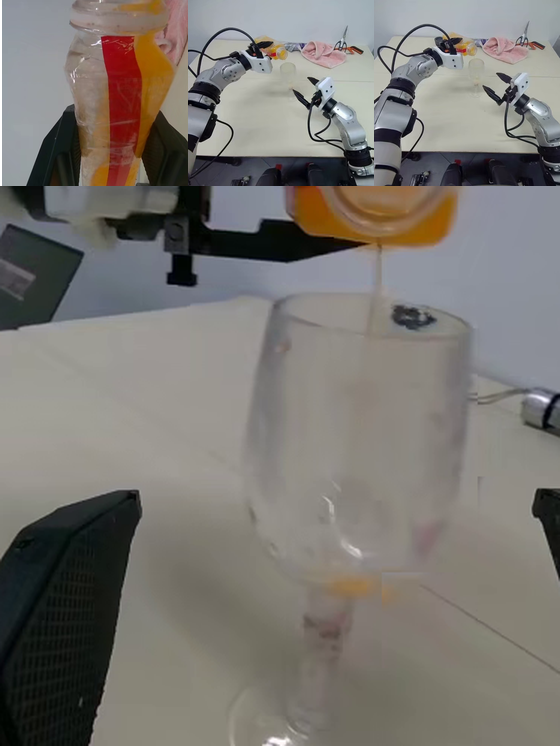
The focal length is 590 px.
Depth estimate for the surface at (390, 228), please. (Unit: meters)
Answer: 0.19
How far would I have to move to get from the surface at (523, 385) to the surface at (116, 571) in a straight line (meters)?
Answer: 0.67
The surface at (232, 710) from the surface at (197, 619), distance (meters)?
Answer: 0.06
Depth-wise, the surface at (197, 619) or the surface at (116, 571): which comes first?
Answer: surface at (116, 571)
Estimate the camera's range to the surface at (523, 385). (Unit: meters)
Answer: 0.68
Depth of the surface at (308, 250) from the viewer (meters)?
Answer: 0.23
